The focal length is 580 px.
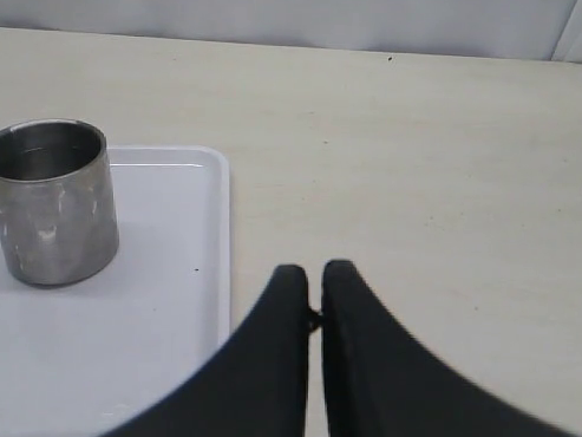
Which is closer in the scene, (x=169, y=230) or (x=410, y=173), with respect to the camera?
(x=169, y=230)

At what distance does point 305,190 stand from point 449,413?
406 millimetres

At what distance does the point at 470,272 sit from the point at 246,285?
15.6 centimetres

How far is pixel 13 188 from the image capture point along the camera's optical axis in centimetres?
32.1

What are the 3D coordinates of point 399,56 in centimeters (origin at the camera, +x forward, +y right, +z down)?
(70.4, 13.4, -20.0)

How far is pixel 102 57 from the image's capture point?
2.109ft

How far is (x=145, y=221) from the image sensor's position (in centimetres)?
42.8

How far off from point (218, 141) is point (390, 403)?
46.6cm

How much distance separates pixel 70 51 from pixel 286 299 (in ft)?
2.07

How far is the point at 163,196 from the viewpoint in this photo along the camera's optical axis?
0.45 metres

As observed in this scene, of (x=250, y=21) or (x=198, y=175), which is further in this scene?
(x=250, y=21)

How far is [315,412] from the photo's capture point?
322 millimetres

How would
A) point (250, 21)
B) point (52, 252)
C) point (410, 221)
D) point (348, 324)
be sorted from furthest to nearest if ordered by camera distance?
point (250, 21) > point (410, 221) > point (52, 252) > point (348, 324)

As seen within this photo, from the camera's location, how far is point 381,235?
0.43 meters

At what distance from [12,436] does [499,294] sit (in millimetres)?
298

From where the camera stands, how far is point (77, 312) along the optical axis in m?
0.36

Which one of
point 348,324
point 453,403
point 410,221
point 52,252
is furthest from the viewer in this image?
point 410,221

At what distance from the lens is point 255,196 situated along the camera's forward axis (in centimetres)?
46.2

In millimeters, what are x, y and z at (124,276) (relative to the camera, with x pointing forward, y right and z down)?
(384, -108, 38)

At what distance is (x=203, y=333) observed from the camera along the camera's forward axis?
35.2 cm

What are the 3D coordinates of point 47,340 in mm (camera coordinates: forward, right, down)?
(342, -139, 69)

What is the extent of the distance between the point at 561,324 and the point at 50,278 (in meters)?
0.32
